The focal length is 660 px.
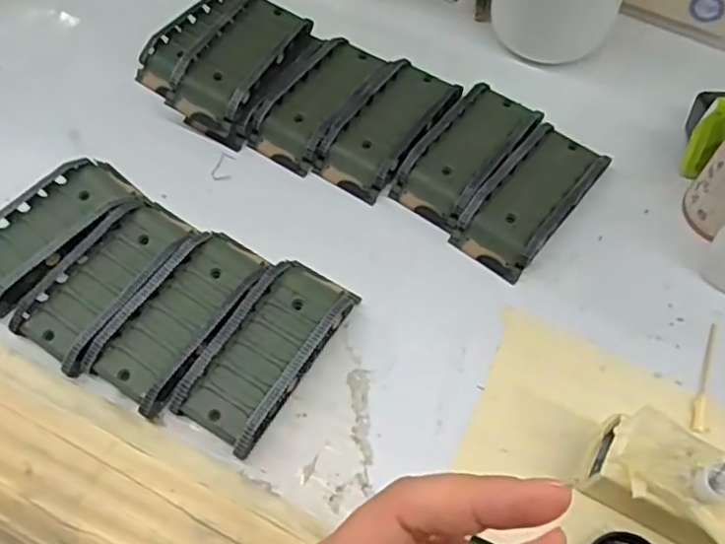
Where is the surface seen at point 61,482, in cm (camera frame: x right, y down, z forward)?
(-13.3, 9.3, 29.3)

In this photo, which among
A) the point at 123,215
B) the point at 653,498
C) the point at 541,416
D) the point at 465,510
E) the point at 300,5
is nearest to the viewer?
the point at 465,510

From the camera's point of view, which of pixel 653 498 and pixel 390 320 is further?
pixel 390 320

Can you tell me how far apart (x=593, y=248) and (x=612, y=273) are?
0.017m

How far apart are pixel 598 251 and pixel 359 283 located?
0.432 ft

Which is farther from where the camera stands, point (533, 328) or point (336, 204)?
point (336, 204)

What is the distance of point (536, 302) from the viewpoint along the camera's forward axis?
0.344 m

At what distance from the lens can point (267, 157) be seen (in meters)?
0.393

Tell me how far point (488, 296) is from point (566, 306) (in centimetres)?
4.1

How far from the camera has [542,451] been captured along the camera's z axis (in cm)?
30.4

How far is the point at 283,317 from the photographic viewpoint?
0.326 meters

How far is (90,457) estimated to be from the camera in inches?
11.66

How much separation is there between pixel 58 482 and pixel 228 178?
18.2cm

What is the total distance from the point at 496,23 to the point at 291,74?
0.458ft

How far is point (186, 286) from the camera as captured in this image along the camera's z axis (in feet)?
1.096

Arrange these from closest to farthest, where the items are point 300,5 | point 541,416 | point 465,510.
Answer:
1. point 465,510
2. point 541,416
3. point 300,5

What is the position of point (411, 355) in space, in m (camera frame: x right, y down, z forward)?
(0.024, 0.041, 0.329)

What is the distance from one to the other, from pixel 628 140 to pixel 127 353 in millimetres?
303

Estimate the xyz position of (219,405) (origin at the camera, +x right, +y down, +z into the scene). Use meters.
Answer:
(-0.066, 0.062, 0.305)

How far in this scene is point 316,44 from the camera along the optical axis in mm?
411

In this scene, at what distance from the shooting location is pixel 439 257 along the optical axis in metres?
0.358

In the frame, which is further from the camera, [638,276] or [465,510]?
[638,276]

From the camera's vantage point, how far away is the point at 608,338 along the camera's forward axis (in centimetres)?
33.5
